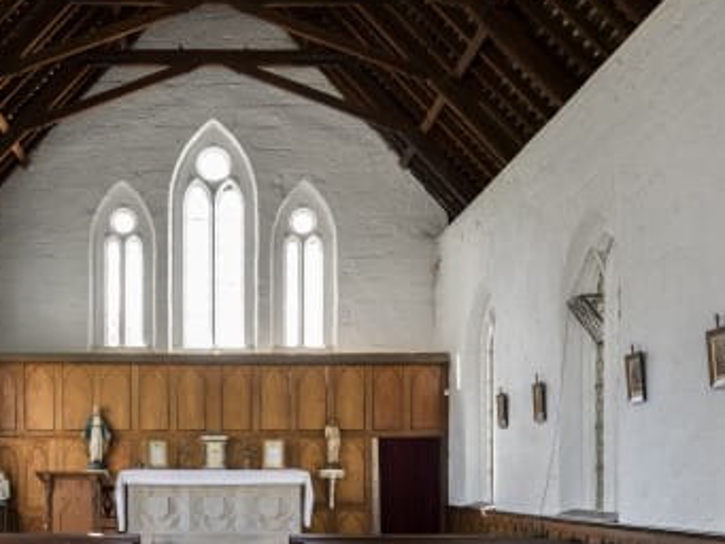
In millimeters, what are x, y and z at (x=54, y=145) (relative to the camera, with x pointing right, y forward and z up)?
(-4834, 22046, 1994)

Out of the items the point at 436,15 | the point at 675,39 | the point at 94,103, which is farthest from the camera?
the point at 94,103

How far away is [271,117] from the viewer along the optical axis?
2253cm

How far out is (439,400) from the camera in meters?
21.7

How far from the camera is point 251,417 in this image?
69.8 feet

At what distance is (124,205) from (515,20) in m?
9.52

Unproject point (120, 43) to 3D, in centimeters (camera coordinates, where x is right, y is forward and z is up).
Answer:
(-360, 2102, 340)

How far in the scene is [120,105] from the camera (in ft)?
72.8

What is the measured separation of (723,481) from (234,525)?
796 cm

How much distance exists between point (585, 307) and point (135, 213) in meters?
10.1

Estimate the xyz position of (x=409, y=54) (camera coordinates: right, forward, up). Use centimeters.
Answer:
(56, 1778, 268)

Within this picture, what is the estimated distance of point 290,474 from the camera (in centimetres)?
1702

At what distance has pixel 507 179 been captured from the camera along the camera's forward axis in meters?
17.5

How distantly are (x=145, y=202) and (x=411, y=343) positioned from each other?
4732 millimetres

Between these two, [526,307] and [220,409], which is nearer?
[526,307]

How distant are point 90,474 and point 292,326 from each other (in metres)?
4.40

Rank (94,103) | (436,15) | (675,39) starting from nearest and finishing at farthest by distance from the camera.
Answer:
(675,39) → (436,15) → (94,103)

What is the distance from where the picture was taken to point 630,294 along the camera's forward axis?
12409mm

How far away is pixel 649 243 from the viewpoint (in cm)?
1198

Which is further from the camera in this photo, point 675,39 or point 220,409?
point 220,409

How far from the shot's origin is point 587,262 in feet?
48.0

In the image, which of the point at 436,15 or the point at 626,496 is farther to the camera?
the point at 436,15

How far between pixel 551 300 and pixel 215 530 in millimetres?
4948
